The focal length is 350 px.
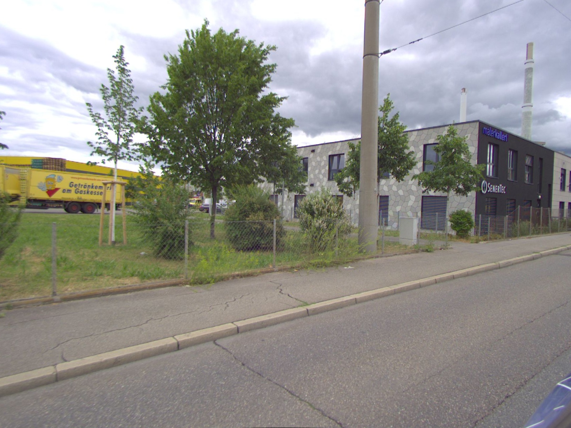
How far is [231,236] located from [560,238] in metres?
18.1

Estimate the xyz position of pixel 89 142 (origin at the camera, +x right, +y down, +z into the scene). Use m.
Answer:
(-5.38, -1.88, 9.68)

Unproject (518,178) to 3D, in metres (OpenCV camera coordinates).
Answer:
(19.08, -2.83, 29.04)

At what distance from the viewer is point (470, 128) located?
2441 cm

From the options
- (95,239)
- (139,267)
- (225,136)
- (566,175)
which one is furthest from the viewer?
(566,175)

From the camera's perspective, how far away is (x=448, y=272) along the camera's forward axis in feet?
26.2

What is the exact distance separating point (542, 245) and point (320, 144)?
23632 mm

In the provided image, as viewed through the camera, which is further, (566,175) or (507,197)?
(566,175)

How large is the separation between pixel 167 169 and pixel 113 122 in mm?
4359

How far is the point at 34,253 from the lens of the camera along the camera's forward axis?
8529 millimetres

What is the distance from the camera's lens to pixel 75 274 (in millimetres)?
6862

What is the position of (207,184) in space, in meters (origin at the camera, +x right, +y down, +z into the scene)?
(-3.14, -1.14, 14.22)

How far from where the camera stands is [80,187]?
35894mm

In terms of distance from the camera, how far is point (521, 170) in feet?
95.8

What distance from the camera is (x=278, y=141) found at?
47.3 ft

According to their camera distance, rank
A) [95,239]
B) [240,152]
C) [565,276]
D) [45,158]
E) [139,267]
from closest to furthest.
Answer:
[139,267] < [565,276] < [95,239] < [240,152] < [45,158]

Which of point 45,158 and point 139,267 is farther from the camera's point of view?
point 45,158

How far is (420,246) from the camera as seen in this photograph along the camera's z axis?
12782mm

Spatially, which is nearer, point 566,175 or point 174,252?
point 174,252

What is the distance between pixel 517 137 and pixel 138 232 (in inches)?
1195

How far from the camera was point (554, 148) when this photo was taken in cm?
3448

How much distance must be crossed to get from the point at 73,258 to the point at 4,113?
19.5 ft

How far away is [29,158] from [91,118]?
178 feet
